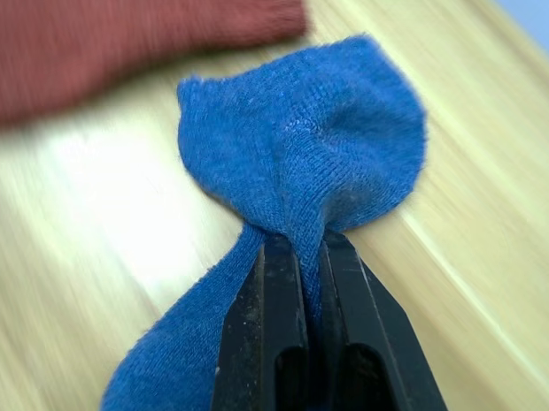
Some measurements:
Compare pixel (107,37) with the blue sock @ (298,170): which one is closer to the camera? the blue sock @ (298,170)
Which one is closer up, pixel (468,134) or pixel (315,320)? pixel (315,320)
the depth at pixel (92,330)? 10.1 cm
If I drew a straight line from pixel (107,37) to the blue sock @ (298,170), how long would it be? 8.6 cm
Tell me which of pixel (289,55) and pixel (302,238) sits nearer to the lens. pixel (302,238)
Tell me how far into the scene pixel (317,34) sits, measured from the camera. 15.5 cm
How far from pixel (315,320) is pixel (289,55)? 9.1 cm
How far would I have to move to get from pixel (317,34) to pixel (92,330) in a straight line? 14.6 cm
